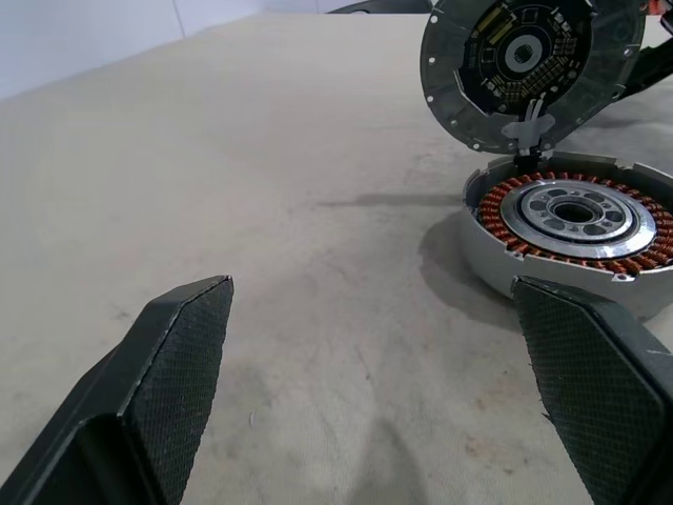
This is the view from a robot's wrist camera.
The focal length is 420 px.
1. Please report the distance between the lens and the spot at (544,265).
From the lens, the spot at (544,265) is about 14.6 centimetres away.
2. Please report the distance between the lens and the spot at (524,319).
From the lens, the spot at (524,319) is about 9.9 centimetres away.
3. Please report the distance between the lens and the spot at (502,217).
From the lens, the spot at (502,217) is about 17.4 centimetres away.
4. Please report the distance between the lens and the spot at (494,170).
From the lens, the spot at (494,170) is about 19.7 centimetres away.
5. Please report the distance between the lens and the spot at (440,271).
From the lens, the spot at (440,271) is about 18.0 centimetres away.
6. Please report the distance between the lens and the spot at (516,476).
From the lens, the spot at (516,476) is about 11.4 centimetres away.
